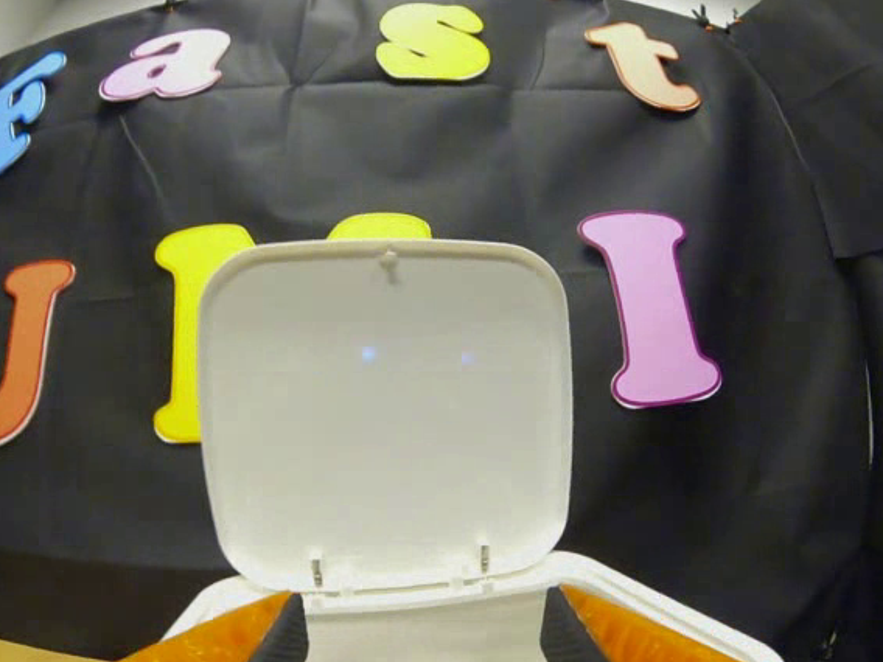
Compared to 110 mm, is the lid wider?
=> Yes.
